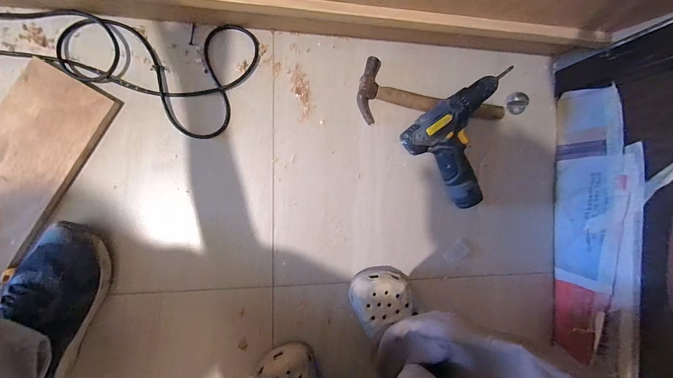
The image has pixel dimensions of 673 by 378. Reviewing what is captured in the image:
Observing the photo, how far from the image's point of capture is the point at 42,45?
1.461 feet

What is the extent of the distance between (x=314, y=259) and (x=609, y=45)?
63.2 cm

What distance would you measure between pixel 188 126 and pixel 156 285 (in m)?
0.28

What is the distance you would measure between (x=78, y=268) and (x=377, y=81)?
57.7 centimetres

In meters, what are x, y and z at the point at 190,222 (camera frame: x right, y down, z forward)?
(-0.251, 0.058, 0.488)

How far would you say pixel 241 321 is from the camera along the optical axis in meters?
0.50

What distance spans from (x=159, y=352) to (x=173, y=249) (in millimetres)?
184

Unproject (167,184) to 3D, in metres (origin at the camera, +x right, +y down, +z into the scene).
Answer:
(-0.289, -0.007, 0.482)

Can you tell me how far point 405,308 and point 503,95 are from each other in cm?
46.4

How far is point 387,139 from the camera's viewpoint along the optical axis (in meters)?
0.54

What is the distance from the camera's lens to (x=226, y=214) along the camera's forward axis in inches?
19.60

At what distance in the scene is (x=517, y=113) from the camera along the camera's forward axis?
1.877 ft

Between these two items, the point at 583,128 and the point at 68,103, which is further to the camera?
the point at 583,128

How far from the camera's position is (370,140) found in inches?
21.00

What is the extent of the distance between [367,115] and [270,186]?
221mm

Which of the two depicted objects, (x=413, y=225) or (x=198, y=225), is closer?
(x=198, y=225)

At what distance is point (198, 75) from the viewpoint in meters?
0.48

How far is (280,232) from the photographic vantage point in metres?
0.51

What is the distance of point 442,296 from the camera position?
0.55 metres

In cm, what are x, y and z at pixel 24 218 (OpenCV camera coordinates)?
(-47.7, 4.4, 43.3)
